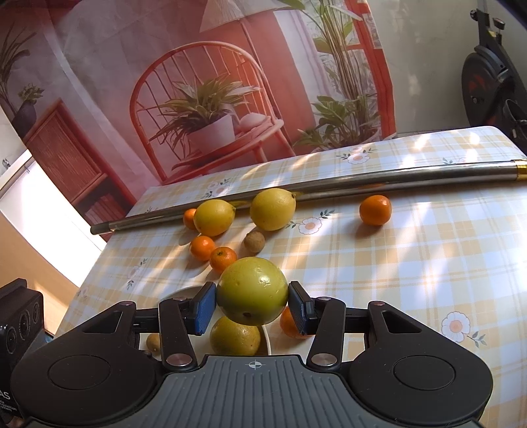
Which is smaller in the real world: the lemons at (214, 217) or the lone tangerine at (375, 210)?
the lone tangerine
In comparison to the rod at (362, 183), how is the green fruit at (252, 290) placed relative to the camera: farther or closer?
closer
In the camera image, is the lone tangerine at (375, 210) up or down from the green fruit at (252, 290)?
up
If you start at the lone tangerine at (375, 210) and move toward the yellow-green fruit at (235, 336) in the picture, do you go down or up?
down
